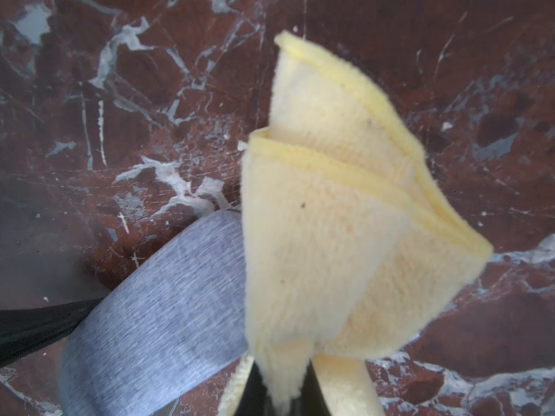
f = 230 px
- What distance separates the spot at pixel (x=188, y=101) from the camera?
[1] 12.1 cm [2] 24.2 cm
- [1]
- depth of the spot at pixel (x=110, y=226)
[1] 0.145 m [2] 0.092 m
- [1]
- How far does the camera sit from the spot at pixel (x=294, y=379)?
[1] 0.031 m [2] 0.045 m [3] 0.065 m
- [3]
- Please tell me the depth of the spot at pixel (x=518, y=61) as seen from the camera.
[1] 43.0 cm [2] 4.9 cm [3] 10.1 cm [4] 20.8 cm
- [3]
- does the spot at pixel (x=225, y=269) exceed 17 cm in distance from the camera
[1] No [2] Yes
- [1]
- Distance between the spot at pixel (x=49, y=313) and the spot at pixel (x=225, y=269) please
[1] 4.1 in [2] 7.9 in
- [1]
